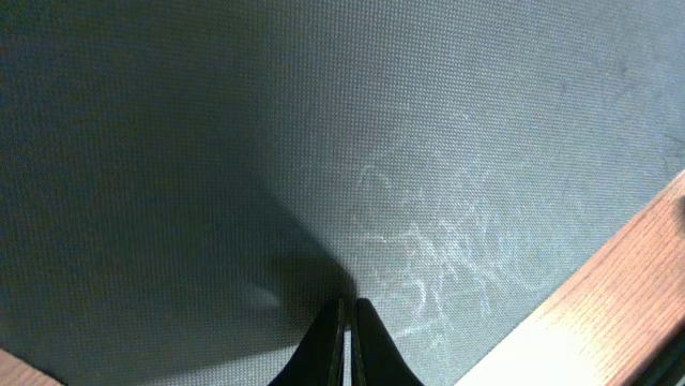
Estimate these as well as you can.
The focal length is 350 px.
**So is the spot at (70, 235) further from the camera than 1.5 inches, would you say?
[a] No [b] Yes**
b

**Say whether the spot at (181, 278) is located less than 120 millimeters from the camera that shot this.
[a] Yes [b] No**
a

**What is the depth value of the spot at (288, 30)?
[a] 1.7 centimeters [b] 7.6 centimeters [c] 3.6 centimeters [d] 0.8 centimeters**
b

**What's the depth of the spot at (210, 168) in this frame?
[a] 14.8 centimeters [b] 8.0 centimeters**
b

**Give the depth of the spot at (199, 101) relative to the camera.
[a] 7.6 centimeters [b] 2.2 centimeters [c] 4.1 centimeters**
a

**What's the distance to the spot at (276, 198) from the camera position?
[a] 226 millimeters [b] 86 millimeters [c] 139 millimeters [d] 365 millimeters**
b

